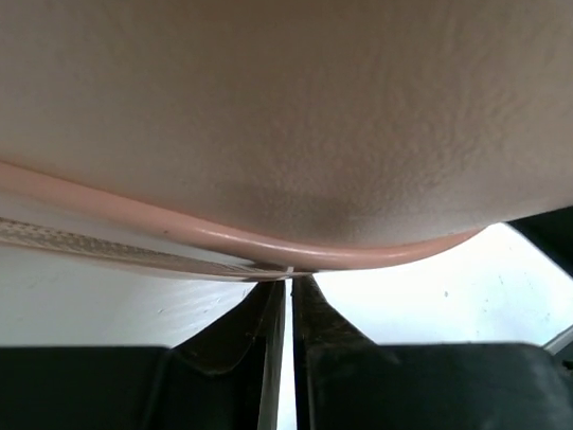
What's the camera depth reading for the spot at 493,288, in centimetres? Tell me briefly.
Answer:
31.0 cm, roughly.
Depth check: is the spot at 217,307 in front of the spot at 209,333 from the camera's point of view? (yes/no)
Answer:
no
Now determine: the spot at 428,278 or the spot at 327,334, which is farther from the camera? Tell me briefly.
Answer:
Looks like the spot at 428,278.
camera to the spot at 46,260 distance pls
Use centimetres. Tell me briefly.
Answer:
That's 17.3 cm.
What depth would a depth sensor at the camera report for the spot at 67,312, in centimetres? Tell me briefly.
Answer:
Its depth is about 17.2 cm.
